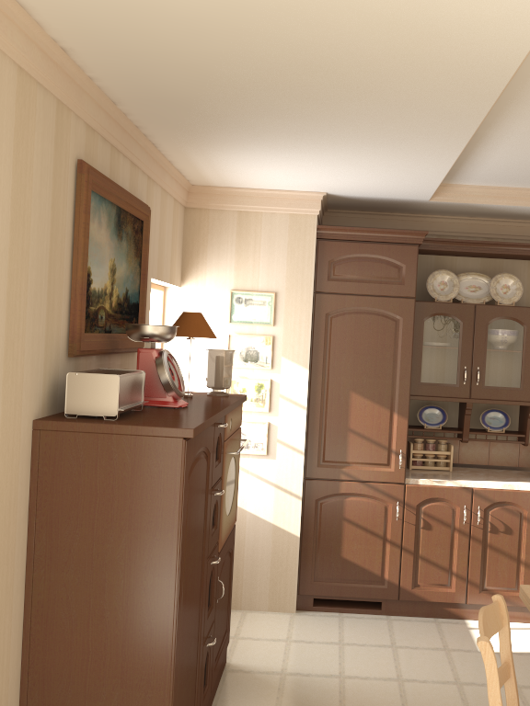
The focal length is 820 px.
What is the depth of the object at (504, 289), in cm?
525.9
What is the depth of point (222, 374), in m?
3.864
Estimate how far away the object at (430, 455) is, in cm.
530.1
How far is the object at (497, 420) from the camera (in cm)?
533.4
